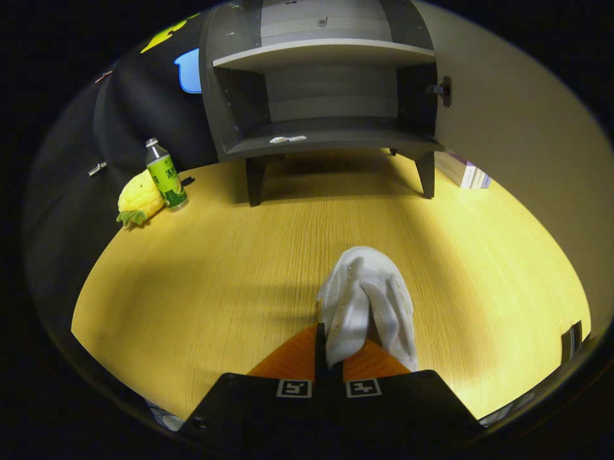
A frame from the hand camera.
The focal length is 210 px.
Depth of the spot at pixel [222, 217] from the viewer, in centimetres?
37.1 centimetres
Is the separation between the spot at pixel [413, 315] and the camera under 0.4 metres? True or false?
true
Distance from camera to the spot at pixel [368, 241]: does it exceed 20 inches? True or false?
false
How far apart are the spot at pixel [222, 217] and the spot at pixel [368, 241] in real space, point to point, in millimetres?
263 millimetres
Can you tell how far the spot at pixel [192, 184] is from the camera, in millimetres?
541 millimetres
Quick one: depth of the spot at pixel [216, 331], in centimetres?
20.5 centimetres
